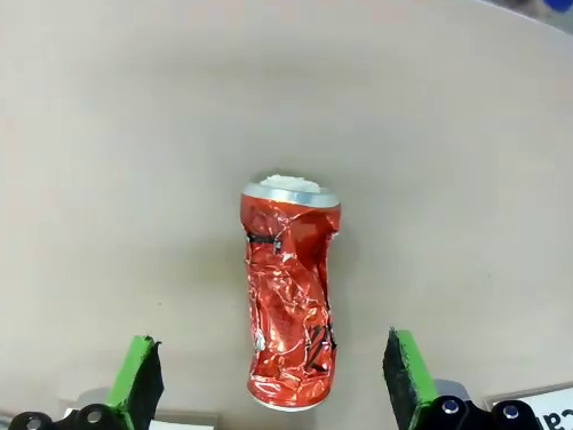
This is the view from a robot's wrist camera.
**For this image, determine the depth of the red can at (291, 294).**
around 21.3 centimeters

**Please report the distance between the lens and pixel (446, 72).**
around 23.8 centimeters

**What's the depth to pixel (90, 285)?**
around 24.1 centimeters

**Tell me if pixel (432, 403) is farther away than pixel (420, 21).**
no

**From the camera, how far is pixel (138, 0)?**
around 21.3 centimeters

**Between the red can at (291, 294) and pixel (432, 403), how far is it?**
around 12.3 centimeters

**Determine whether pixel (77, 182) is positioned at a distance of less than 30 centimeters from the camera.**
yes

